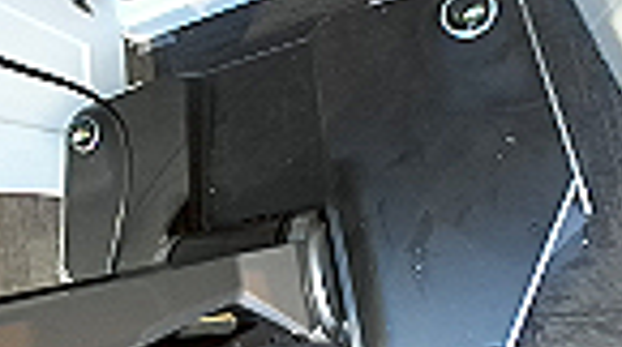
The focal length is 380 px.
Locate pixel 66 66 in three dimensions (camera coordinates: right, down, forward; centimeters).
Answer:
(-45.3, -19.9, 68.1)

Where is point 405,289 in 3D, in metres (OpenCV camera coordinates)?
(0.096, 0.119, 0.383)

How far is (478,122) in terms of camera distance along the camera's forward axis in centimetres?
39.6

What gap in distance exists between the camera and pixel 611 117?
60.0 cm

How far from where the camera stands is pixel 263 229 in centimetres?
37.0

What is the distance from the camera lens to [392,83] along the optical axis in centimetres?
43.5

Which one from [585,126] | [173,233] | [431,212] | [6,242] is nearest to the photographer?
[431,212]

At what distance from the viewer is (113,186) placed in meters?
0.535

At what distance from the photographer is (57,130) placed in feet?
2.084

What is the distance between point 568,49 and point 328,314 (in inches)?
23.65

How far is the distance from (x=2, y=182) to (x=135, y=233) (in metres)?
0.235

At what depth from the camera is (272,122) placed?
514 mm

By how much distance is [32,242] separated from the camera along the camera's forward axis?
3.127 feet

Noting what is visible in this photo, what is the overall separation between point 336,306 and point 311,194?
14.5cm

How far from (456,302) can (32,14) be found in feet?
2.596

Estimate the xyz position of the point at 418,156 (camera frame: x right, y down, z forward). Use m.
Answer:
(0.115, -0.018, 0.408)

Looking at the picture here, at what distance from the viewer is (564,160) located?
14.37 inches

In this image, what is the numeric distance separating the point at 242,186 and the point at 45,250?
765 mm

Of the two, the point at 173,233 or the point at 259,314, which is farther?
the point at 173,233

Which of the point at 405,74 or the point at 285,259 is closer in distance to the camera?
the point at 285,259

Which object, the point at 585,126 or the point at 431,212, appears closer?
the point at 431,212

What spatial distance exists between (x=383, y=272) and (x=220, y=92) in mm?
353

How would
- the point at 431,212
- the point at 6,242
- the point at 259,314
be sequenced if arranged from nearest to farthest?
1. the point at 259,314
2. the point at 431,212
3. the point at 6,242
